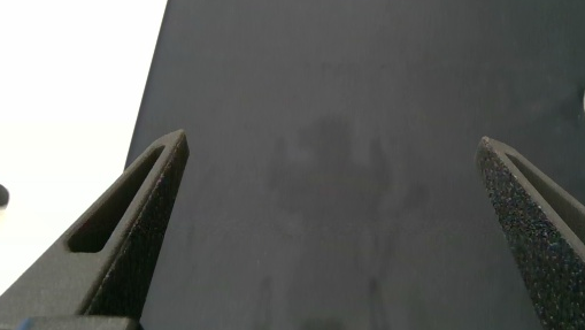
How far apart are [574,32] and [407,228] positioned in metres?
0.334

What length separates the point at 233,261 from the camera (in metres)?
0.390

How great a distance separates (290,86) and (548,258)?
15.39 inches

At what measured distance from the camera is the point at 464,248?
37.7 cm

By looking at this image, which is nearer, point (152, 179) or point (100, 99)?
point (152, 179)

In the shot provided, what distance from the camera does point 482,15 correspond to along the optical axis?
469mm

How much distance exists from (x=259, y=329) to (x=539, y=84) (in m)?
0.419

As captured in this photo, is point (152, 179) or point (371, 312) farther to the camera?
point (371, 312)

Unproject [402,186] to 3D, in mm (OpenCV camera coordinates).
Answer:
(120, 24, 403)

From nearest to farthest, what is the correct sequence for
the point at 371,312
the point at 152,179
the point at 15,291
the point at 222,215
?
the point at 15,291 → the point at 152,179 → the point at 371,312 → the point at 222,215

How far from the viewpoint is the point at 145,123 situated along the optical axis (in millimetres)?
449

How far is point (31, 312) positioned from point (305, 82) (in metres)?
0.413

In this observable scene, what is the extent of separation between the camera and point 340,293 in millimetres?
372

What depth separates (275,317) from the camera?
369mm

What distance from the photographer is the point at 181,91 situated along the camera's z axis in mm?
461

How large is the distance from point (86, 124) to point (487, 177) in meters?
0.464

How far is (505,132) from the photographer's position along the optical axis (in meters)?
0.415

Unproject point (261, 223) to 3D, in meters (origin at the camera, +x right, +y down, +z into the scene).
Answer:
(-0.033, 0.062, 0.401)

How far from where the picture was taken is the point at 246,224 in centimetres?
40.1

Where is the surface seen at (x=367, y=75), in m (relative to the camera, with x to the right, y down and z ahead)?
(0.091, -0.110, 0.452)

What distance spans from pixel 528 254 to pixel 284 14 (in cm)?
46.0

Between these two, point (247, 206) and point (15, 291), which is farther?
point (247, 206)

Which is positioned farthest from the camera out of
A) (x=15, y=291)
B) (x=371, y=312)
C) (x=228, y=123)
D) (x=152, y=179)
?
(x=228, y=123)
